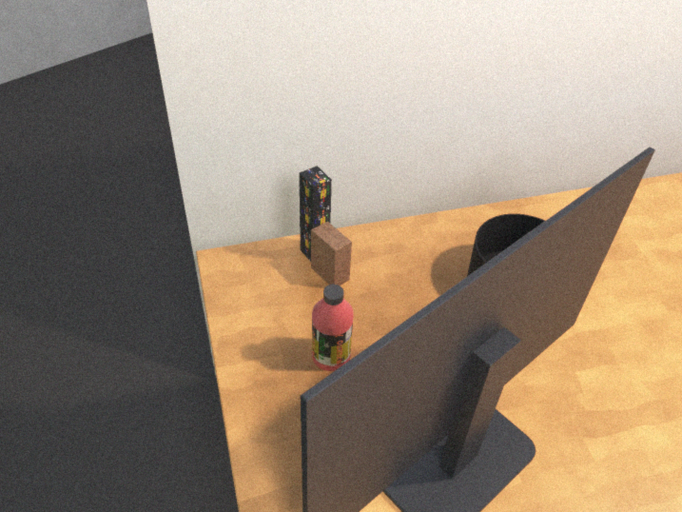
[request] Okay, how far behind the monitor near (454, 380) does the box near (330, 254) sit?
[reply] 36.7 centimeters
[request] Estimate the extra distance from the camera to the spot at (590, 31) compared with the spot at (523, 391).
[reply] 49.5 centimeters
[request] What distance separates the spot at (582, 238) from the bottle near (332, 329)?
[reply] 37.5 centimeters
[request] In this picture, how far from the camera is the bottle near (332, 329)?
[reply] 95.2 centimeters
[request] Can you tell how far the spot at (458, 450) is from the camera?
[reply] 84.3 centimeters
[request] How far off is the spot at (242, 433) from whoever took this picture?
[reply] 94.4 centimeters
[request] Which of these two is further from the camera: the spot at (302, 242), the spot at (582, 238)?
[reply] the spot at (302, 242)
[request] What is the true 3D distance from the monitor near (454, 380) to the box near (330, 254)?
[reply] 42.1 centimeters
